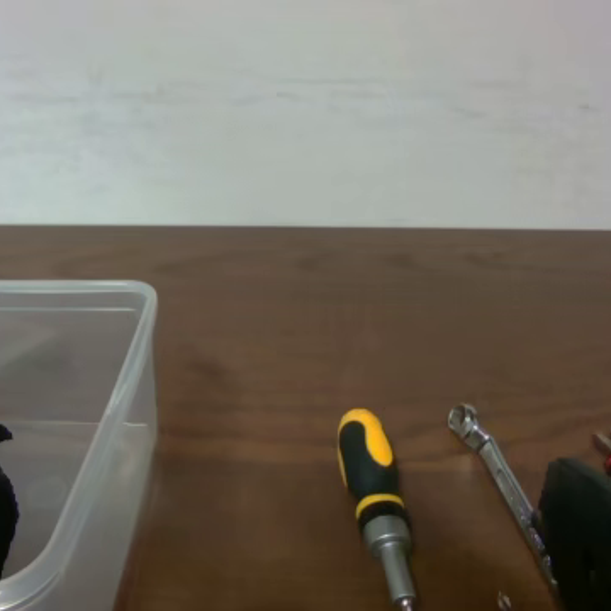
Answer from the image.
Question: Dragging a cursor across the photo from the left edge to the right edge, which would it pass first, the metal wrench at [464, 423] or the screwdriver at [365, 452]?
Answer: The screwdriver.

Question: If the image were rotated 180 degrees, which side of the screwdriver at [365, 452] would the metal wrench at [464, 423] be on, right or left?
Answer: Left.

